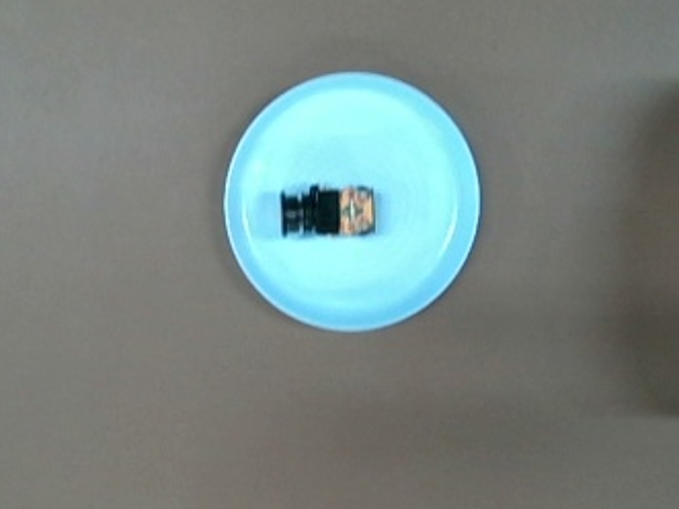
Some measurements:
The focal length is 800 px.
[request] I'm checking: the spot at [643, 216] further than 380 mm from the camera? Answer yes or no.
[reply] Yes.
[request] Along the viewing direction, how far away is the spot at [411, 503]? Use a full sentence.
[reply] The camera's distance to the spot at [411, 503] comes out to 626 mm.
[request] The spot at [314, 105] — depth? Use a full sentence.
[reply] The spot at [314, 105] sits 587 mm from the camera.
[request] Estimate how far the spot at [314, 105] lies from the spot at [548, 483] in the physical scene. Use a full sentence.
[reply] The distance from the spot at [548, 483] to the spot at [314, 105] is 346 mm.
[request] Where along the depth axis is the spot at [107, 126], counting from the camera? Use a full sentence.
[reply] The spot at [107, 126] has a depth from the camera of 585 mm.
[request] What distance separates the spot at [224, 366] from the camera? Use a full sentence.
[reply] Relative to the camera, the spot at [224, 366] sits at a depth of 605 mm.
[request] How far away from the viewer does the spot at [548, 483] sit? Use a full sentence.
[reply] Relative to the camera, the spot at [548, 483] sits at a depth of 633 mm.
